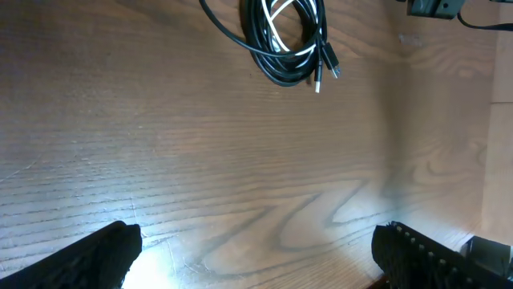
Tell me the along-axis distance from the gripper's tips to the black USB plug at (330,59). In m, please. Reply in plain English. Moving straight along its axis, the tool tip reaches the level of the black USB plug at (330,59) after 0.24 m.
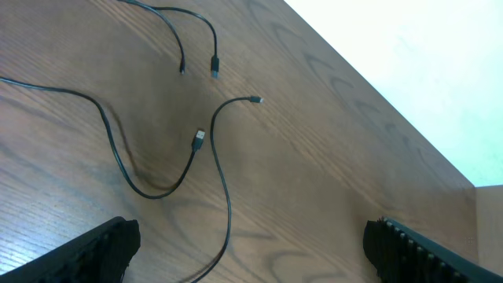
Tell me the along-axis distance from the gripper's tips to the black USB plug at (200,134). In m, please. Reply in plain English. Moving straight along its axis, the tool tip reaches the level of the black USB plug at (200,134) after 0.32 m.
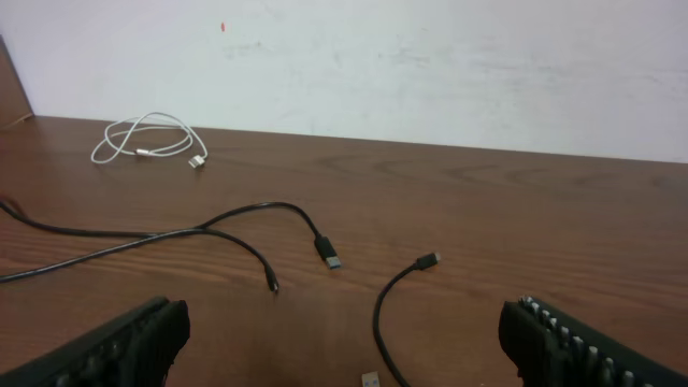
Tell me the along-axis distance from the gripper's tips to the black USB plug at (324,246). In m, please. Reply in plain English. Moving straight along its axis, the tool tip reaches the level of the black USB plug at (324,246) after 0.23 m.
